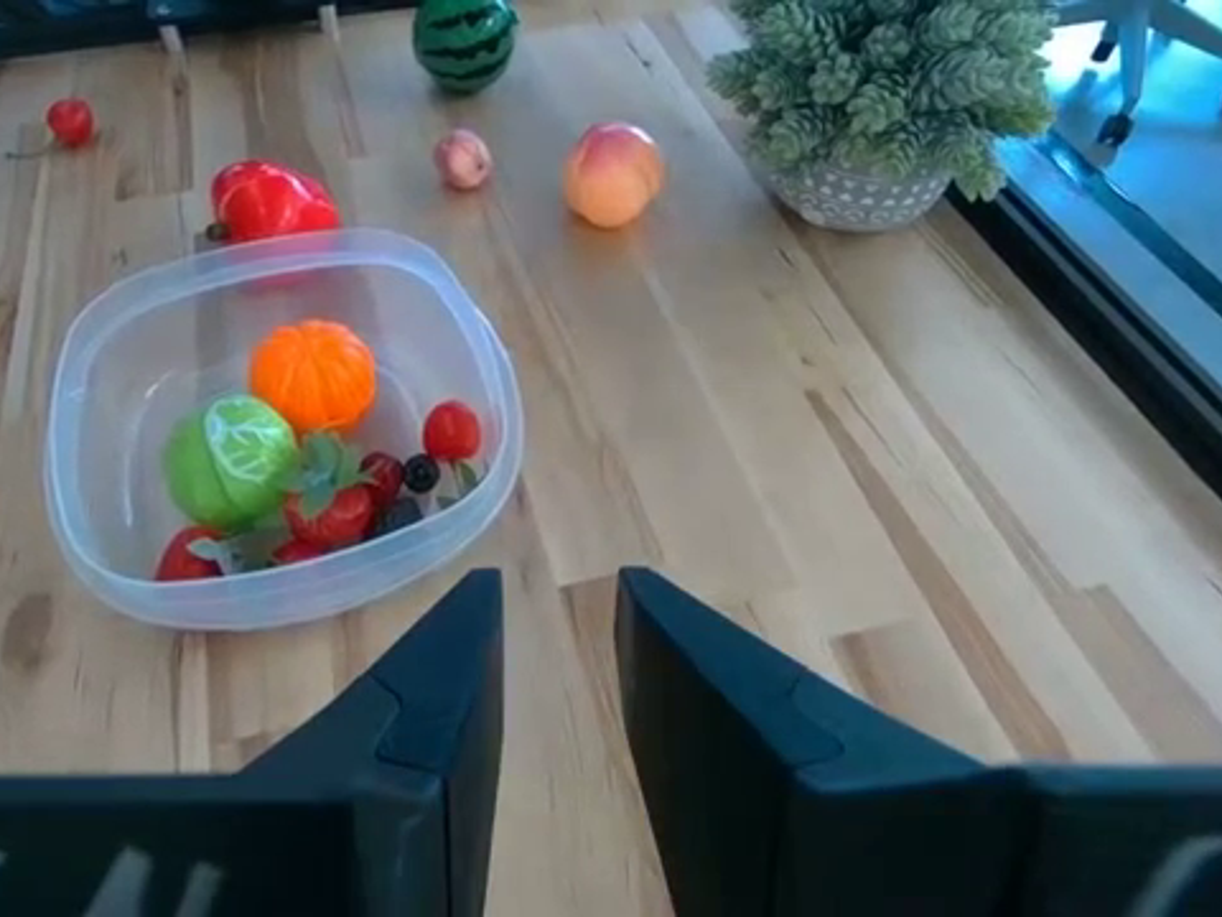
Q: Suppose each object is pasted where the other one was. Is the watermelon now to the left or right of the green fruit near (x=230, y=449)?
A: Left
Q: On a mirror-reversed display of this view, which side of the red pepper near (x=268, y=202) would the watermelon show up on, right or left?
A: Left
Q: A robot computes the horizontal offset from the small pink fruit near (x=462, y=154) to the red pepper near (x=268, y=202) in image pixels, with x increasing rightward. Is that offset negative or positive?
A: Negative
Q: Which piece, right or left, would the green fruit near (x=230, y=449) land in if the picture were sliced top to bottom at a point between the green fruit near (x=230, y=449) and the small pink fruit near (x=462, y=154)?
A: Left
